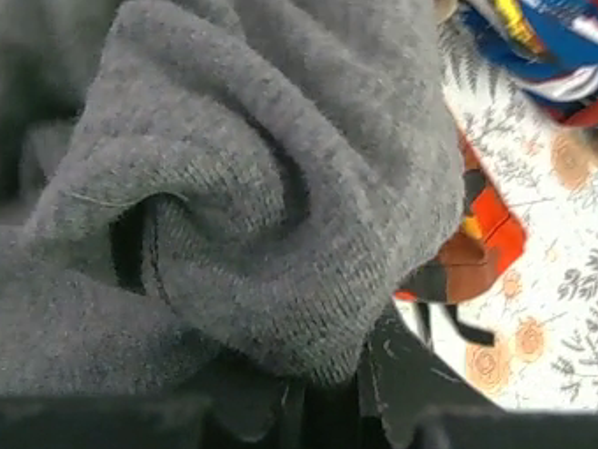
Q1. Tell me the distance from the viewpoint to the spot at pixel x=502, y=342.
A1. 43.2 centimeters

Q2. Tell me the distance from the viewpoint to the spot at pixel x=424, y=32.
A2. 11.4 centimeters

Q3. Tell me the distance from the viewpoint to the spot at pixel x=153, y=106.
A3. 9.7 centimeters

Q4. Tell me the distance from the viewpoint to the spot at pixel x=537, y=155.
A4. 47.6 centimeters

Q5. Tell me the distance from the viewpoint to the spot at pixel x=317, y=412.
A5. 9.7 centimeters

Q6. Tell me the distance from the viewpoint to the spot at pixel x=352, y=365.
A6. 9.5 centimeters

